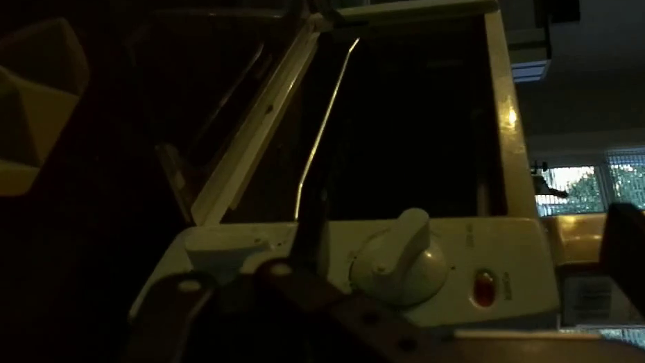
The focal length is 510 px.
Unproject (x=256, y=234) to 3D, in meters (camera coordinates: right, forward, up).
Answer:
(-0.028, 0.227, -0.023)

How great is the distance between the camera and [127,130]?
0.268 meters

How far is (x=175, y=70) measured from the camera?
1.012ft

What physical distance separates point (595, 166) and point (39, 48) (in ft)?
8.722

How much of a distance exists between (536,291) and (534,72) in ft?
1.541

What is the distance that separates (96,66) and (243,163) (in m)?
0.101

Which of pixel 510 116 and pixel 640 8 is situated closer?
pixel 510 116

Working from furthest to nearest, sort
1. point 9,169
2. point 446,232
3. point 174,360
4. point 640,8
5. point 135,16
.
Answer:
point 640,8 → point 135,16 → point 446,232 → point 9,169 → point 174,360

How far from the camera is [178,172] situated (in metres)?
0.258

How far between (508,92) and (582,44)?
2.453 metres

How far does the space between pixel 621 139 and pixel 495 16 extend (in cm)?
238.5

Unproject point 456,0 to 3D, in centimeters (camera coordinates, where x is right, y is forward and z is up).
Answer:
(12.3, 45.4, 16.7)

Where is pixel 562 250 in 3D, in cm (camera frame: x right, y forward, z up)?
(10.9, 22.4, -3.2)

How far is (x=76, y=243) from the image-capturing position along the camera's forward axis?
0.233m

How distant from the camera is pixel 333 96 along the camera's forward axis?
464 millimetres

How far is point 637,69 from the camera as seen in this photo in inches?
97.00

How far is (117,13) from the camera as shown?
10.30 inches

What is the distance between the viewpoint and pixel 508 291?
194 millimetres

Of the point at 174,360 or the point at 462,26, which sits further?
the point at 462,26

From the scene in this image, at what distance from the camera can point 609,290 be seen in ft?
0.711

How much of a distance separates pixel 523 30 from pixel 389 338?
22.43 inches

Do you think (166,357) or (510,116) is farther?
(510,116)

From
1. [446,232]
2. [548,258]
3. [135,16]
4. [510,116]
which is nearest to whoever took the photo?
[548,258]
